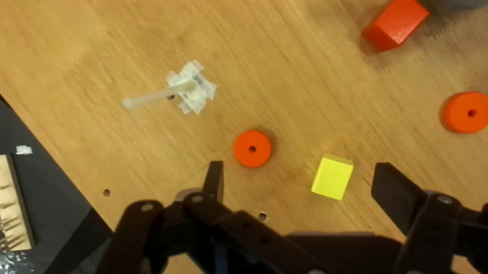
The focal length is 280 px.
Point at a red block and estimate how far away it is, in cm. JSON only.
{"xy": [397, 24], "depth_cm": 21.8}
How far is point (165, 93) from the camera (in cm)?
22.8
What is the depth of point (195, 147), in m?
0.289
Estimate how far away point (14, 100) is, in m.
0.303
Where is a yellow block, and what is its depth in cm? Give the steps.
Location: (332, 176)
Endpoints: (316, 171), (348, 182)
Apparent span = √((348 - 316)² + (182 - 171)²) = 34 px
Actual span ≈ 2.9 cm
Depth = focal length · actual span / apparent span = 280 · 2.9 / 34 = 23.9 cm
